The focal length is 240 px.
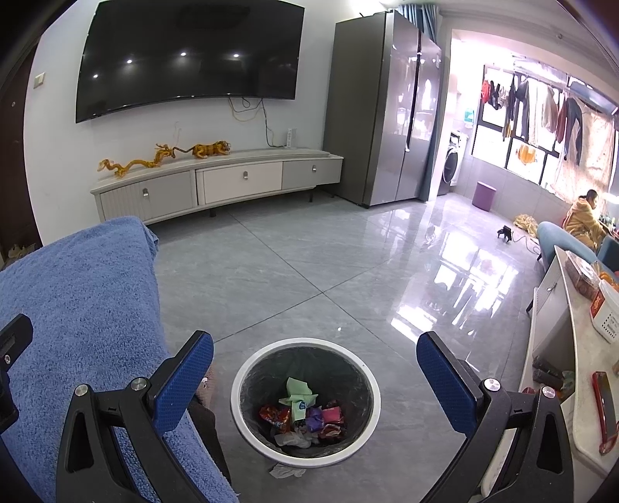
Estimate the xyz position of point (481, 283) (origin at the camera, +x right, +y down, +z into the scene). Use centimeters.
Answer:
(99.2, 11.4, 116.5)

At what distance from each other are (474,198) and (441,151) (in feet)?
3.820

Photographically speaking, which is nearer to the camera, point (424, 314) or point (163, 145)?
point (424, 314)

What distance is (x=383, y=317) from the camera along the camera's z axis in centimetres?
88.8

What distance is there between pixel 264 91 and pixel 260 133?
33.6cm

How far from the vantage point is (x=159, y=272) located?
96.2cm

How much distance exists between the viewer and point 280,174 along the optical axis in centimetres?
156.7

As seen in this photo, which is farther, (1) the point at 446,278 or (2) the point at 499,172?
(2) the point at 499,172

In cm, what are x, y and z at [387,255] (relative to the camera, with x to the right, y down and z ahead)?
(40.7, -4.4, 129.0)

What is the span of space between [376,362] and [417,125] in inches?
78.94

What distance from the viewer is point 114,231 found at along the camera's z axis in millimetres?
318

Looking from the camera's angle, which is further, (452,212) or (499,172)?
(499,172)

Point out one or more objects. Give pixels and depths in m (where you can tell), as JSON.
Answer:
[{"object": "TV cabinet", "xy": [217, 186], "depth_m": 1.314}, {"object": "seated person", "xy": [582, 217]}, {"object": "white counter", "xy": [580, 387]}, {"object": "grey fridge", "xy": [387, 108], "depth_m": 1.423}]

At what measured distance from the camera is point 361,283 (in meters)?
1.059

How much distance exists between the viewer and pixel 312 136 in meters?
1.881

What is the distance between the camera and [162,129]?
1.089m

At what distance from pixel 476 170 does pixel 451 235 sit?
2149 millimetres

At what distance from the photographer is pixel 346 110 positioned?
1.662m
